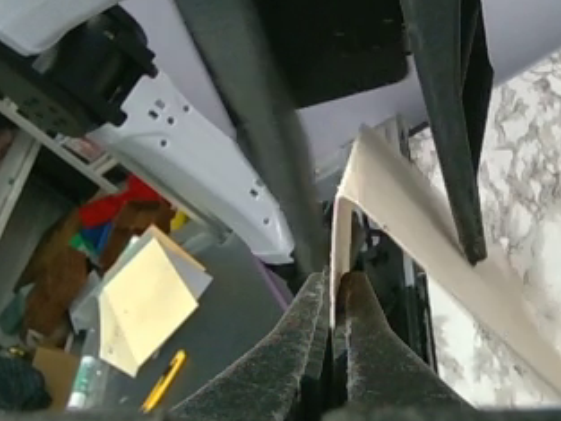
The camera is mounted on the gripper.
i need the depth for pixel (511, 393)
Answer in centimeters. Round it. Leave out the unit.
56
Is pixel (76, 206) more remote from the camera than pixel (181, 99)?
Yes.
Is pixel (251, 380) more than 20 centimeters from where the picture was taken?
No.
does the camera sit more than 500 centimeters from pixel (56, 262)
No.
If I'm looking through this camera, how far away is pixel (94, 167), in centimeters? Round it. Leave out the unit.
287
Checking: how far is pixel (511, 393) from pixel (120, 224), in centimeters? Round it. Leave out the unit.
230
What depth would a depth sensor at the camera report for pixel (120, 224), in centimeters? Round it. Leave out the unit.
272
